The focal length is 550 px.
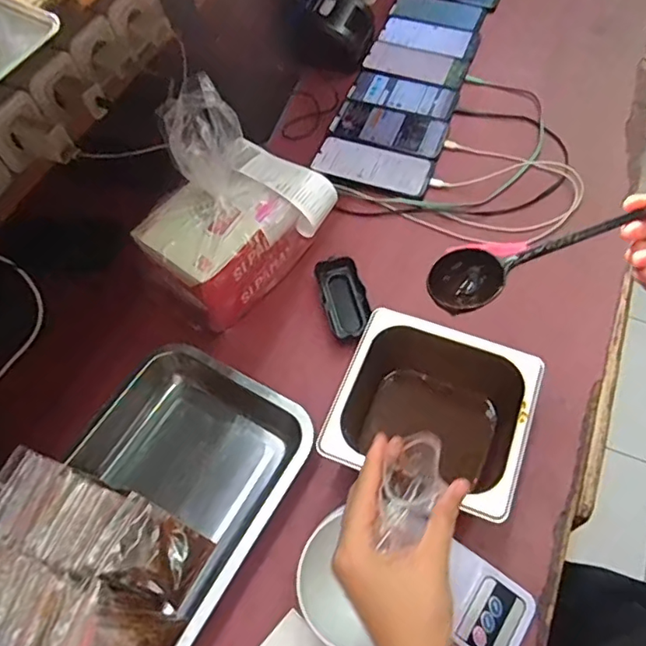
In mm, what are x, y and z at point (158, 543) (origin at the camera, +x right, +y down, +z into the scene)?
(-155, 208, 539)

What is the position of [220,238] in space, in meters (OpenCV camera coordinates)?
(-0.108, -0.091, 0.594)

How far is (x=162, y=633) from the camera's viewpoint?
19.40 inches

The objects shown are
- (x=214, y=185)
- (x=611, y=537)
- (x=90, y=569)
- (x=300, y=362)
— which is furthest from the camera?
(x=611, y=537)

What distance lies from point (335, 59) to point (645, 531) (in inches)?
48.57

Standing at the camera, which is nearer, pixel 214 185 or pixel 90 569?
pixel 90 569

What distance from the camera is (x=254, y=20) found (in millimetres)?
859

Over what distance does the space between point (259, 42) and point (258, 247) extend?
0.44 m

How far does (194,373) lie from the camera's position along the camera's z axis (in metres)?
0.62

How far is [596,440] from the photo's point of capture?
567mm

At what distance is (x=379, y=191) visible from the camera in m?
0.75

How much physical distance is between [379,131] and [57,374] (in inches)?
21.30

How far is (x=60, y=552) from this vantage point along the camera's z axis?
0.52 metres

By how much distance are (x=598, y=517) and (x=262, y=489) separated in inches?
42.03

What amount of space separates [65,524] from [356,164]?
555 mm

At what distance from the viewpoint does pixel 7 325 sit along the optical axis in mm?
640

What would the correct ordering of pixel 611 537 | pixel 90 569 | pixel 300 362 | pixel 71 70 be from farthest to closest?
pixel 611 537, pixel 71 70, pixel 300 362, pixel 90 569

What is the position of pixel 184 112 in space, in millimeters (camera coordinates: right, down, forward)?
(-137, -210, 553)

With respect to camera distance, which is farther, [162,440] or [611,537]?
[611,537]

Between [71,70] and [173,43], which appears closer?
[71,70]

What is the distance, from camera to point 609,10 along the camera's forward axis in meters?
0.90

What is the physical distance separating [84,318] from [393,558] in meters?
0.50

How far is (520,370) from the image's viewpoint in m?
0.51
